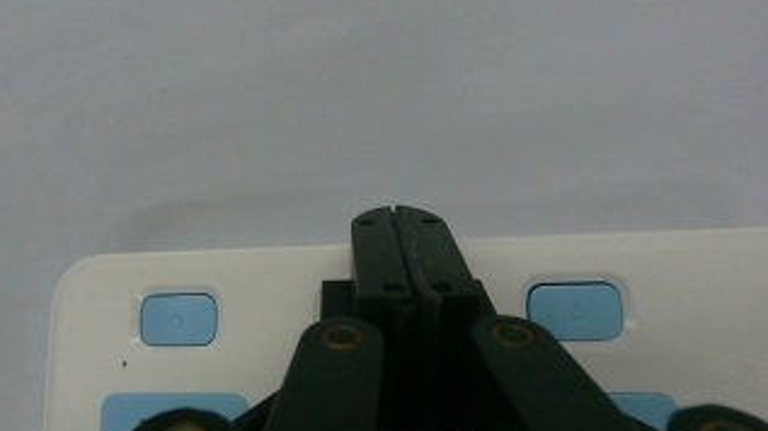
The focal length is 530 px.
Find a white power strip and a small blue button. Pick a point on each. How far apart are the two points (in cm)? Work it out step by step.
White power strip: at (730, 335), depth: about 10.0 cm
Small blue button: at (178, 315), depth: about 11.6 cm
Difference in the image plane: about 11.1 cm
Depth difference = 11.6 - 10.0 = 1.6 cm
Distance = sqrt(difference in the image plane^2 + depth difference^2) = sqrt(11.1^2 + 1.6^2) = 11.2 cm
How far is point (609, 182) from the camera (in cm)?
13.7
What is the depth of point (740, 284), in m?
0.101
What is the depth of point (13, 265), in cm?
15.6
